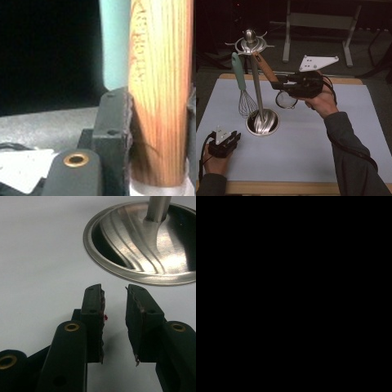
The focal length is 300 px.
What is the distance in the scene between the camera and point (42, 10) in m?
1.153

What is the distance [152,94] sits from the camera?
0.095 meters

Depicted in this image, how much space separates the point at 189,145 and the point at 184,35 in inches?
1.43

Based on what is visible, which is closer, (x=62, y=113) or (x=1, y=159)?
(x=1, y=159)

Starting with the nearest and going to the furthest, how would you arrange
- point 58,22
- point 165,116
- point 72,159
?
point 72,159
point 165,116
point 58,22

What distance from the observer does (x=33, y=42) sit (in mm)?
1219

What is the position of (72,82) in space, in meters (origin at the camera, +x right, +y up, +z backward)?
(-0.110, 0.071, -1.360)

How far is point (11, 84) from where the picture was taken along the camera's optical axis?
1.313 metres

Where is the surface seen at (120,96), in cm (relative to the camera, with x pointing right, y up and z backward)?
(0.8, 0.1, -10.1)

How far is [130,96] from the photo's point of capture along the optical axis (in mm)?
103

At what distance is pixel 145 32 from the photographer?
9.5cm

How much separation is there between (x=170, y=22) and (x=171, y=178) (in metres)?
0.051

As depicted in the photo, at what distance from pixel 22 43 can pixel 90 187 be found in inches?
47.58

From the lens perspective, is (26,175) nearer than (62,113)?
Yes

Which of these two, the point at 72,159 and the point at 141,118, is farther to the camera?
the point at 141,118

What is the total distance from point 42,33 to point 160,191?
1.166 m

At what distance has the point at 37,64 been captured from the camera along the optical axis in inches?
50.36

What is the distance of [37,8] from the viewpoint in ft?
3.758

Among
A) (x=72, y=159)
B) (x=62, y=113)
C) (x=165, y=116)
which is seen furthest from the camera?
(x=62, y=113)

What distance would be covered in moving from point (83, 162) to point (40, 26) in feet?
3.851

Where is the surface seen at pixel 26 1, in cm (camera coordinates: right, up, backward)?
(-25.5, 35.0, -112.5)

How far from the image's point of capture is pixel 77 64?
4.313 ft
